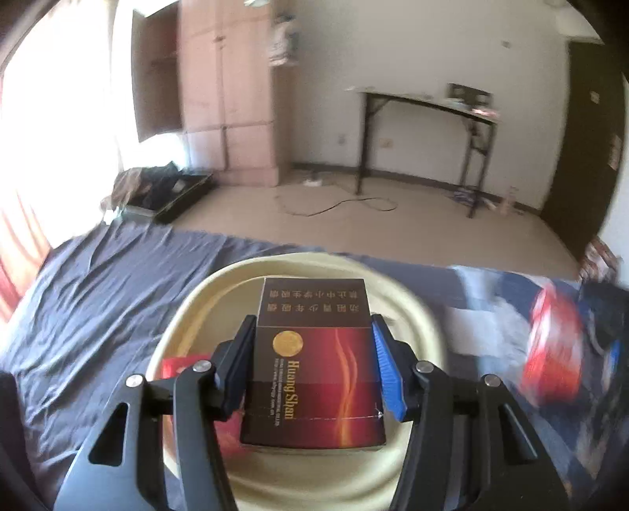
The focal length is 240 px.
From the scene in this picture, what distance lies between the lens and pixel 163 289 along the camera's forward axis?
10.81 inches

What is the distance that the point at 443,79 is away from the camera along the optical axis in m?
1.213

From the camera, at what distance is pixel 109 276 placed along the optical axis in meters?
0.286

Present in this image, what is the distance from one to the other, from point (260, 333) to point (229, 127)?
1638 millimetres

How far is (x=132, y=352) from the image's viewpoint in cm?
20.2

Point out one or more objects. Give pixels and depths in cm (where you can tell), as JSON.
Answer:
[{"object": "dark box", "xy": [315, 354], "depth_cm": 9.8}, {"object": "sheet", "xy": [98, 295]}, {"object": "basin", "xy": [189, 311], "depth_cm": 22.0}]

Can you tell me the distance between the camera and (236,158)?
152.1 centimetres

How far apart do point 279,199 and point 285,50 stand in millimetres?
967

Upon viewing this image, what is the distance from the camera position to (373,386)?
8.8 centimetres

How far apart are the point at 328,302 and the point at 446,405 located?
0.076m

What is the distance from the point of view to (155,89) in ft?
3.946

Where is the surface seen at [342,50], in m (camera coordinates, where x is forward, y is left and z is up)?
(1.268, -0.227, 1.470)

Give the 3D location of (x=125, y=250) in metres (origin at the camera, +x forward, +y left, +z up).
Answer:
(0.333, 0.327, 0.006)

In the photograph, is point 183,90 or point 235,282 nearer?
point 235,282

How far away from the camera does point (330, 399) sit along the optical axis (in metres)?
0.084

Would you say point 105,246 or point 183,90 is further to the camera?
point 183,90

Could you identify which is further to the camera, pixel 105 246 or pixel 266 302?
pixel 105 246

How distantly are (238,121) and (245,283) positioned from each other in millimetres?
1473
